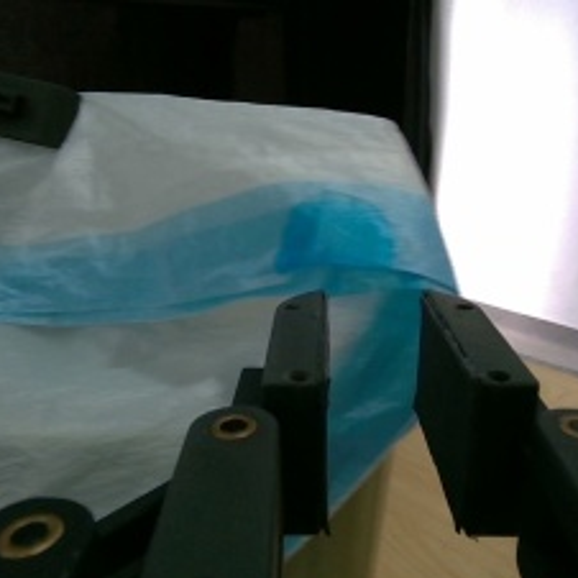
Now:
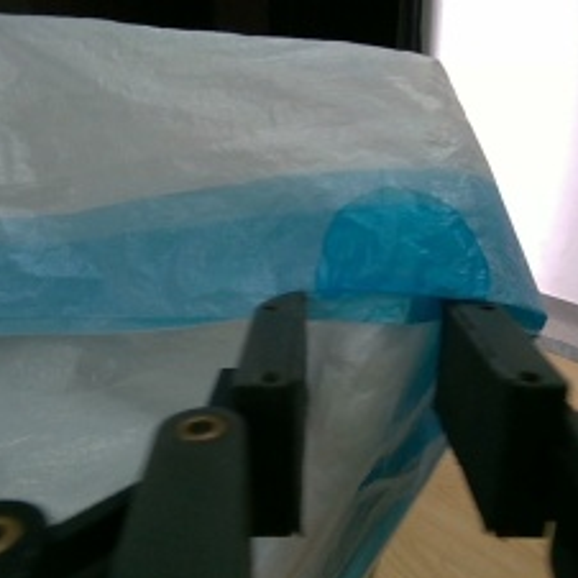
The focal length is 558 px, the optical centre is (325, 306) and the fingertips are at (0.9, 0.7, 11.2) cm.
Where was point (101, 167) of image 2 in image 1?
[151, 192]
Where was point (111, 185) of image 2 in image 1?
[159, 206]
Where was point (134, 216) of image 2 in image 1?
[177, 228]
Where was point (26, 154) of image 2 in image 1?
[108, 188]
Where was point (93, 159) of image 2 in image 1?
[145, 187]
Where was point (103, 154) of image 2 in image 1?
[153, 183]
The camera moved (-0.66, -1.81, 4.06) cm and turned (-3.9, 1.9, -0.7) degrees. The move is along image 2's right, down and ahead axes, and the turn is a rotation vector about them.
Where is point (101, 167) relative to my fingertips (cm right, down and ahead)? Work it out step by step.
Match in image 1: (151, 192)
Lens distortion: small
Without the rotation = (151, 192) rotated by (3.9, -1.9, 0.7) degrees = (129, 148)
Shift in x = 129 - 101 = 28 px
Pixels from centre = 129 - 325 = -196 px
Depth = (focal length · move right - pixels from centre · move ahead) / shift = (558 · (-0.66) - (-196) · 4.06) / 28 = (-368.28 - (-795.76)) / 28 = 427.48 / 28 = 15.3 cm
Right of the camera = (x - centre x) · depth / focal length = (101 - 325) · 15.3 / 558 = -6.1 cm
Down from the camera = (y - centre y) · depth / focal length = (167 - 306) · 15.3 / 558 = -3.8 cm
Offset = (right, down, depth) - fingertips = (-6.1, -3.8, 15.3) - (0.9, 0.7, 11.2) = (-7.0, -4.5, 4.1) cm
Would closing now pinch that exact spot? no
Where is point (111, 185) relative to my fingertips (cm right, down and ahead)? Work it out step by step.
Match in image 1: (159, 206)
Lens distortion: small
Without the rotation = (159, 206) rotated by (3.9, -1.9, 0.7) degrees = (137, 163)
Shift in x = 137 - 111 = 26 px
Pixels from centre = 137 - 325 = -188 px
Depth = (focal length · move right - pixels from centre · move ahead) / shift = (558 · (-0.66) - (-188) · 4.06) / 26 = (-368.28 - (-763.28)) / 26 = 395 / 26 = 15.2 cm
Right of the camera = (x - centre x) · depth / focal length = (111 - 325) · 15.2 / 558 = -5.8 cm
Down from the camera = (y - centre y) · depth / focal length = (185 - 306) · 15.2 / 558 = -3.3 cm
Offset = (right, down, depth) - fingertips = (-5.8, -3.3, 15.2) - (0.9, 0.7, 11.2) = (-6.7, -4.0, 4.0) cm
Would closing now pinch that exact spot? no
